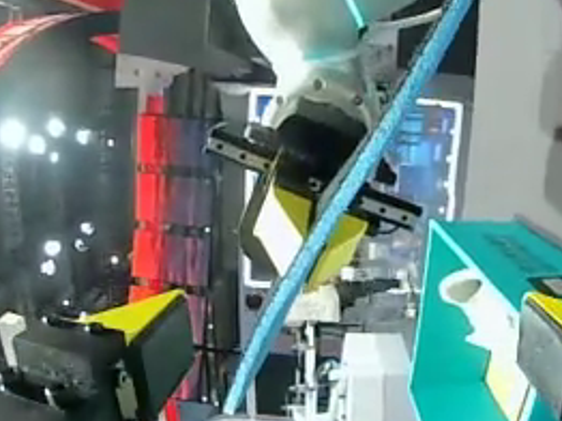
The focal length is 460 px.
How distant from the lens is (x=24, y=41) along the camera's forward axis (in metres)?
4.137

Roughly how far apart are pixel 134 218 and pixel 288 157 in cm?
646.2

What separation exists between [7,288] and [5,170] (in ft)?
4.412

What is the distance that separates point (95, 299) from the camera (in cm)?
617.4

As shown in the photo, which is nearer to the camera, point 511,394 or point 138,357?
point 138,357

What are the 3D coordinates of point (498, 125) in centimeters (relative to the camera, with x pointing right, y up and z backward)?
(37.4, 14.1, -71.0)

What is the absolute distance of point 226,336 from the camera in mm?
6487

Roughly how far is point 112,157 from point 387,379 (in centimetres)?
452.2

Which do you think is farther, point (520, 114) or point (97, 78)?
point (97, 78)

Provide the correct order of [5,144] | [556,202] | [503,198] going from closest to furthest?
[556,202] < [503,198] < [5,144]

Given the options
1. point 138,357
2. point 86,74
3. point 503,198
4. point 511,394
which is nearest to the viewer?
point 138,357

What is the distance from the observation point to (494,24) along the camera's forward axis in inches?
28.25

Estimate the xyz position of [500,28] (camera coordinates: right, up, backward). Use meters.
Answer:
(0.382, 0.316, -0.685)

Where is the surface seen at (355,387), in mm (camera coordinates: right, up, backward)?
(717, -1942, -4645)

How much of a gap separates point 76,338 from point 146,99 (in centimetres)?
635.1

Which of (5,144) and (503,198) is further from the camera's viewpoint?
(5,144)

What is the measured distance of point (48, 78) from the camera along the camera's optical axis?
15.279ft

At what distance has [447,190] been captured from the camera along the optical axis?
4404 mm

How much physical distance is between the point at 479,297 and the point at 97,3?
5488mm

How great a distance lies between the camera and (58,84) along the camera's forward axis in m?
4.837

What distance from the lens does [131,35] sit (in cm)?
222.9

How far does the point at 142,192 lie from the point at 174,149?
81.7 centimetres

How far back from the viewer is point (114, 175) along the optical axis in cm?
615.9
